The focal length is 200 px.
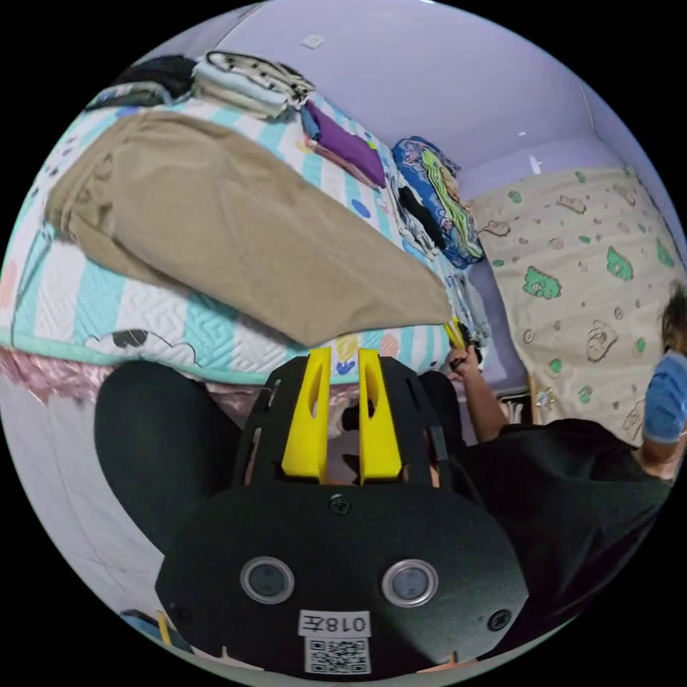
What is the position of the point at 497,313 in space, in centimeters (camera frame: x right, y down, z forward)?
(109.3, -25.3, 119.6)

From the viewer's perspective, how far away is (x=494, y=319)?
1214 millimetres

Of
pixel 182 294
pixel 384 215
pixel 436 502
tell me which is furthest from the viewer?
pixel 384 215

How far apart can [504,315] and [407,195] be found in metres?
1.05

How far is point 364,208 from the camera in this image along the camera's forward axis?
1.861ft

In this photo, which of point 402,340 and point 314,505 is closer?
point 314,505

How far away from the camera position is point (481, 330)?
100.5cm

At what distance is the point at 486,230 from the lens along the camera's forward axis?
1.18 metres

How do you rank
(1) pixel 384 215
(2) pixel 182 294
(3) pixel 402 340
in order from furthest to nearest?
(1) pixel 384 215
(3) pixel 402 340
(2) pixel 182 294

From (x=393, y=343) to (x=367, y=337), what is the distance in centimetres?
10.0

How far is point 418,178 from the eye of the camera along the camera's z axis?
1021 millimetres

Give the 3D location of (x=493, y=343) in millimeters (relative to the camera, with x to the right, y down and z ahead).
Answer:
(1078, -42, 1234)

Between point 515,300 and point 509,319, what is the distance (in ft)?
0.45

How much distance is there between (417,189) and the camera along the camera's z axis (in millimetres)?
1022

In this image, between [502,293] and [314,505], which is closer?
[314,505]

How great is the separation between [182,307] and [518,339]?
158.1cm

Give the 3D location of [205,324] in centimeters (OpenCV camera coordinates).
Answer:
(-16.7, -2.9, 20.3)

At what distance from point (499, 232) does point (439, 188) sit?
574 millimetres

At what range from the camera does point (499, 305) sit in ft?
3.85

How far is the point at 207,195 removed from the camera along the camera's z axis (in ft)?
0.58

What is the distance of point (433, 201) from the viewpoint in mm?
978

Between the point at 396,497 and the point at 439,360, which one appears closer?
the point at 396,497

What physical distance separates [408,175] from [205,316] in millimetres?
1576
